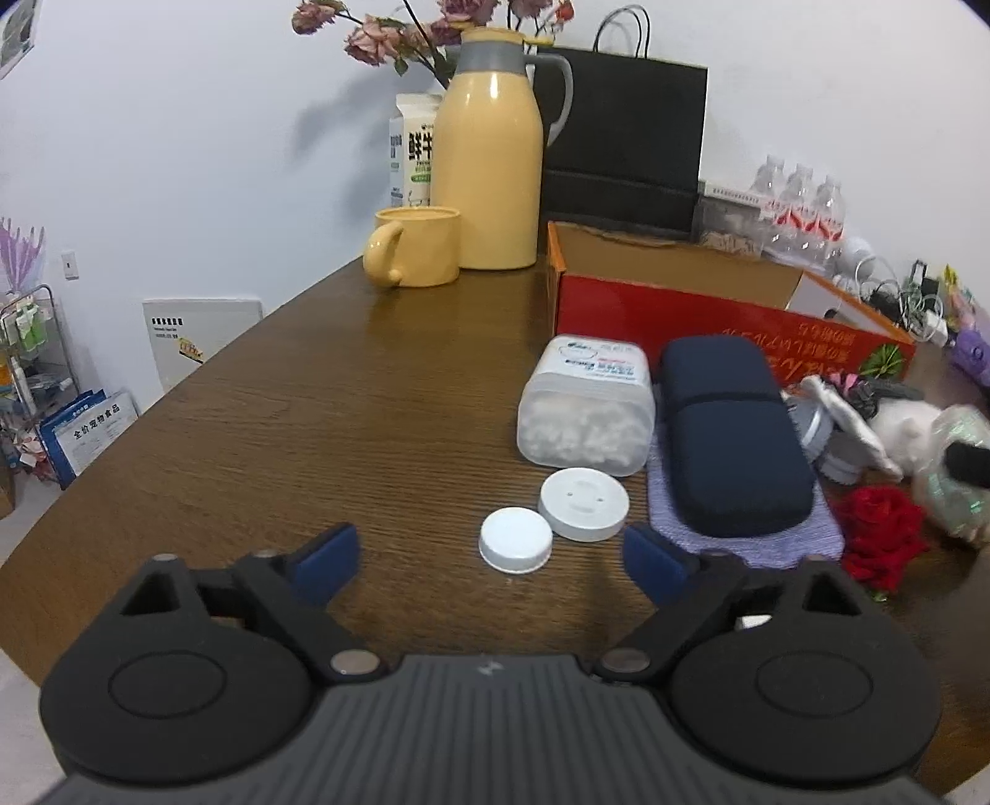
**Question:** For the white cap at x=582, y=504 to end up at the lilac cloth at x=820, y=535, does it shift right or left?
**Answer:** right

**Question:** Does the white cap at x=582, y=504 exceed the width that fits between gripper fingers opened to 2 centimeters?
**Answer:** yes

